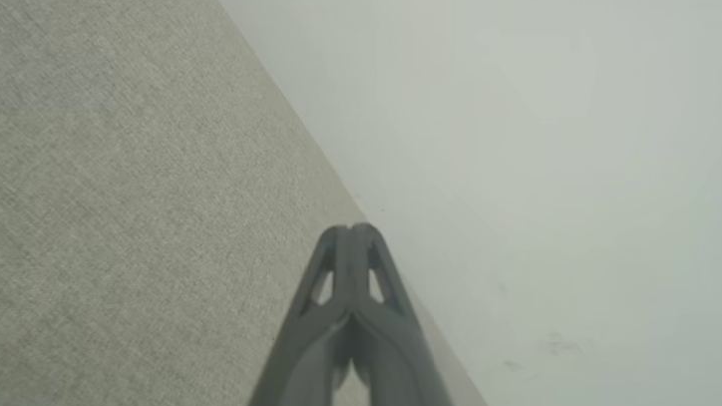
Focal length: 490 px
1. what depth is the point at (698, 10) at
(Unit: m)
0.534 m
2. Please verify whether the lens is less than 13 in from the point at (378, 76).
No
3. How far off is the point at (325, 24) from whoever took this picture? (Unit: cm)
57.2 cm
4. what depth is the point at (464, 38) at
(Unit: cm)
57.0 cm
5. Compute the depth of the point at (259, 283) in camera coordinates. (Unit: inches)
10.7 in
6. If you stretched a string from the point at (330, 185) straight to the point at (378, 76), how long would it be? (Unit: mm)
235 mm
